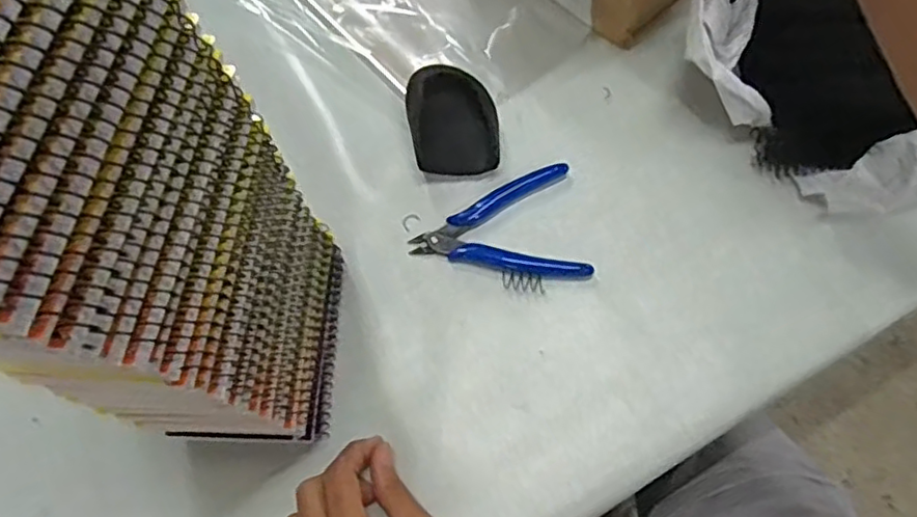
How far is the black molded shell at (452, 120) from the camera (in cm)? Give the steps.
Opposite edges: (449, 65), (449, 176)
Actual size ≈ 8.2 cm
Size in pixels = 176 - 65 = 111 px
Focal length ≈ 640 px
Distance = focal length × actual size / size in pixels = 640 × 8.2 / 111 = 47.3 cm
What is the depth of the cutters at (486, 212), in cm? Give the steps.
Opposite edges: (409, 241), (593, 274)
Actual size ≈ 13.0 cm
Size in pixels = √((593 - 409)² + (274 - 241)²) = 187 px
Distance = focal length × actual size / size in pixels = 640 × 13.0 / 187 = 44.5 cm
